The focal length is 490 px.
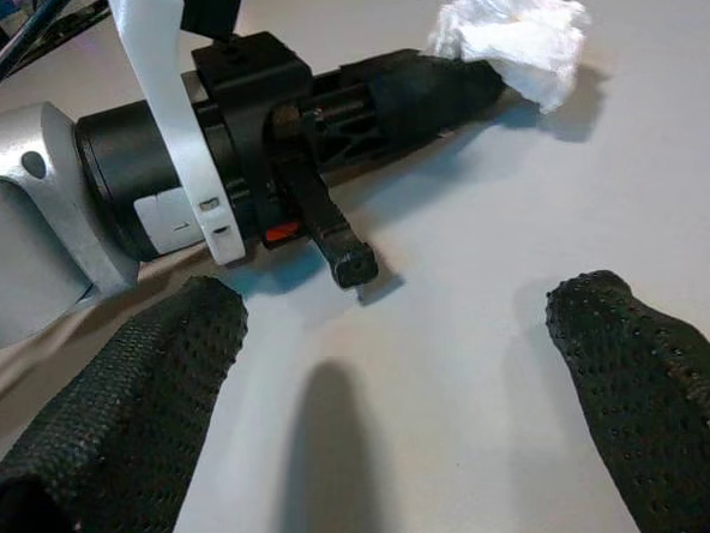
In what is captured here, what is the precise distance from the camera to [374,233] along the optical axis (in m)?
0.159

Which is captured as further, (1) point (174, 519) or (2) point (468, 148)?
(2) point (468, 148)

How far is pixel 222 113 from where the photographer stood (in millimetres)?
130

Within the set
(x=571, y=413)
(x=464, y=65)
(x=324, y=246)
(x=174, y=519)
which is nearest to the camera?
(x=174, y=519)

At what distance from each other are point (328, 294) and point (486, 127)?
8.4cm

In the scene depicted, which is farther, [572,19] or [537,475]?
[572,19]

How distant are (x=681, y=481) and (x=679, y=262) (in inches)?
2.41

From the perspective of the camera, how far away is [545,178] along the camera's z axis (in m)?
0.147

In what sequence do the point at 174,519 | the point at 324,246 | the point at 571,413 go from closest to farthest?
the point at 174,519, the point at 571,413, the point at 324,246

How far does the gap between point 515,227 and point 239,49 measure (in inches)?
3.83

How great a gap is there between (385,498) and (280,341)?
0.058 metres

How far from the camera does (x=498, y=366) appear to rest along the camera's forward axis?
11.1 cm

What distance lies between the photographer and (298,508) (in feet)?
0.357

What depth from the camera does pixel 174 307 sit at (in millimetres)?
81

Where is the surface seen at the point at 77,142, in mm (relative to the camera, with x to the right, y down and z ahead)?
(-73, -33, 128)

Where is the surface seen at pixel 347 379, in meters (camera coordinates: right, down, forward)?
(-0.002, 0.029, 0.127)

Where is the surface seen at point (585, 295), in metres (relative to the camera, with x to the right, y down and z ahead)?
(0.046, 0.006, 0.096)

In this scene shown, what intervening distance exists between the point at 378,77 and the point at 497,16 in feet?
0.150

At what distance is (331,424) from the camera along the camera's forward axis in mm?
120

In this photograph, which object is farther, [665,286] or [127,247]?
[127,247]

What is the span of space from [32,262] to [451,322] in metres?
0.104

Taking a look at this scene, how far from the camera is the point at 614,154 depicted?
14.3 cm

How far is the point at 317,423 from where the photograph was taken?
4.79 inches
